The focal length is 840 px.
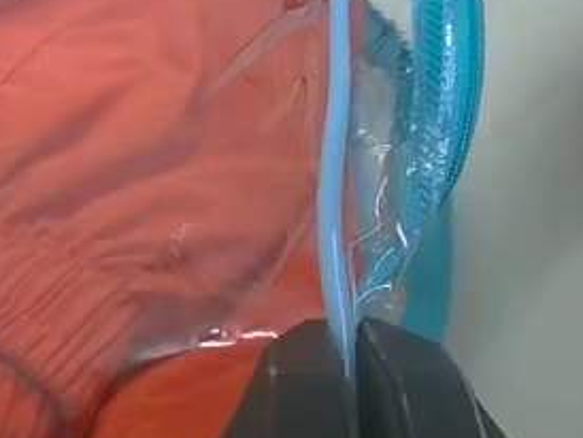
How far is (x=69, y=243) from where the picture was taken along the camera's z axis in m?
0.15

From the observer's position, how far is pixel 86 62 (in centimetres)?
18.1

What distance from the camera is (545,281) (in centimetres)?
20.4

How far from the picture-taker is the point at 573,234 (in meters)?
0.21

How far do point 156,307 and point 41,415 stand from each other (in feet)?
0.09

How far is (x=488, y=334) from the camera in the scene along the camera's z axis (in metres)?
0.19

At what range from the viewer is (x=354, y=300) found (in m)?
0.10

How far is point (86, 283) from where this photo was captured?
0.14m

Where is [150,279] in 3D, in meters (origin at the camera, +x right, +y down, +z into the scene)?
(-0.025, 0.011, 0.145)

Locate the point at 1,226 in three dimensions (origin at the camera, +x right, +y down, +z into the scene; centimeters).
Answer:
(-5.2, 0.1, 15.2)

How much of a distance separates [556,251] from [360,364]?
5.57 inches

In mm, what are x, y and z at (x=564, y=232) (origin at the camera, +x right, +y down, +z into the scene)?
(70, 4, 214)

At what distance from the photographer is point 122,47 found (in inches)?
7.26

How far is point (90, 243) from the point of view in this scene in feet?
0.49
